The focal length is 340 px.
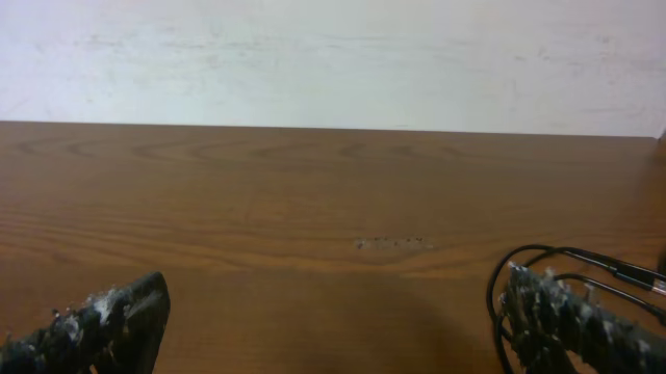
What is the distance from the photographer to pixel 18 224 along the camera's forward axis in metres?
0.377

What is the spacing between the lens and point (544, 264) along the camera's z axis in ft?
1.106

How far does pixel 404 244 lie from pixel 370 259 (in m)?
0.044

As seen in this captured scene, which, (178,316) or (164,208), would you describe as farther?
(164,208)

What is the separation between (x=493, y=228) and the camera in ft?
1.259

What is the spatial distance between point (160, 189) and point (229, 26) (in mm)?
268

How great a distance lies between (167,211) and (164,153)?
0.159 meters

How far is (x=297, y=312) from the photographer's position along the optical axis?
0.286m

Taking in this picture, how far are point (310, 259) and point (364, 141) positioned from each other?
28.5cm

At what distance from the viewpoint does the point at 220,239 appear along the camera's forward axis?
362mm

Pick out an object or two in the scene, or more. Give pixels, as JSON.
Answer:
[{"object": "black cords", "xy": [583, 255]}]

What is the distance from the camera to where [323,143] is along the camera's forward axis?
0.560 metres

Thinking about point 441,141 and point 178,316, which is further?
point 441,141

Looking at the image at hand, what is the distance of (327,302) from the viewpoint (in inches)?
11.59

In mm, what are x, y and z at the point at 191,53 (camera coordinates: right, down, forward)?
(-220, -211, 537)

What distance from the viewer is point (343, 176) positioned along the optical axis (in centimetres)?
47.5

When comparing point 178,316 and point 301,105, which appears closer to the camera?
point 178,316

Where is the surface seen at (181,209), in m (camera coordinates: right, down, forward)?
(-0.179, 0.029, 0.406)
